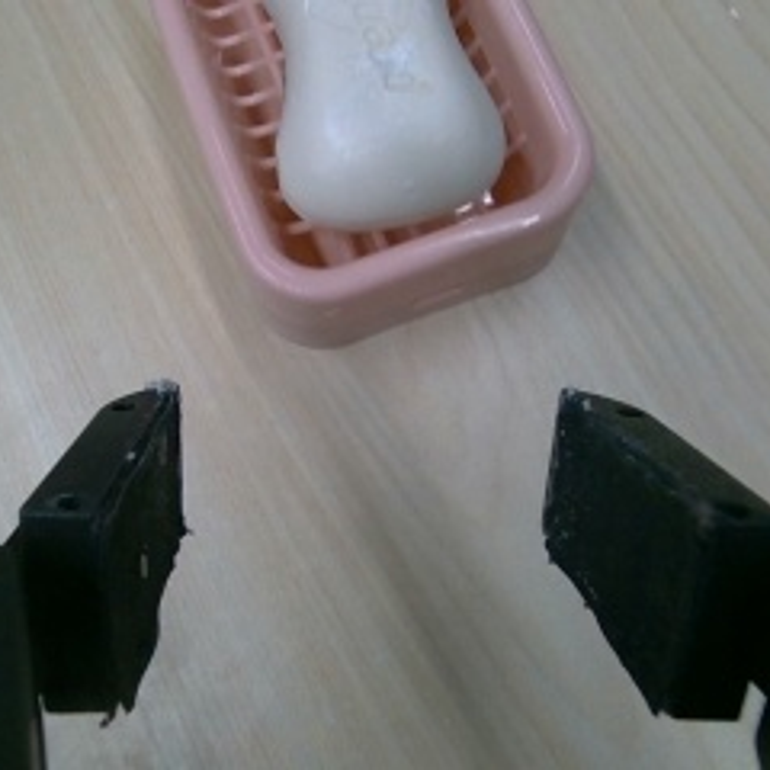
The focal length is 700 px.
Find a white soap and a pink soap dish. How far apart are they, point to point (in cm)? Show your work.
White soap: at (389, 145), depth ≈ 14.5 cm
Pink soap dish: at (341, 283), depth ≈ 15.5 cm
Difference in the image plane ≈ 2.9 cm
Depth difference = 15.5 − 14.5 = 1.0 cm
Total distance = √(difference in the image plane² + depth difference²) = √(2.9² + 1.0²) = 3.1 cm
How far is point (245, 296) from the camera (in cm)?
19.0
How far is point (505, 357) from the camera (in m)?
0.181
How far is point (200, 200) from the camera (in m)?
0.196
